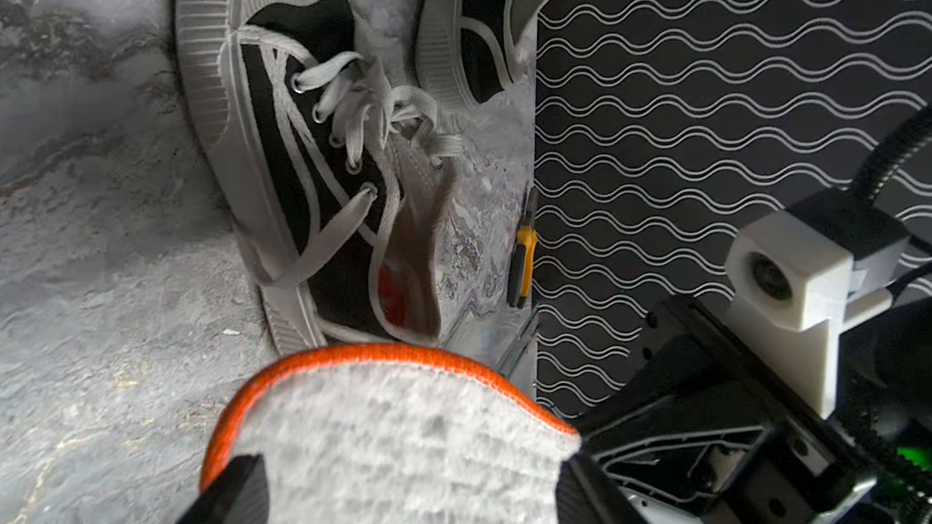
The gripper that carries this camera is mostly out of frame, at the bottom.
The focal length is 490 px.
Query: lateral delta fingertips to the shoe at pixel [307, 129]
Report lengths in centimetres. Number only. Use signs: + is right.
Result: -5
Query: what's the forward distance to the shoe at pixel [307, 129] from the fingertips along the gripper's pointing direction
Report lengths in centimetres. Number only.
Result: 15
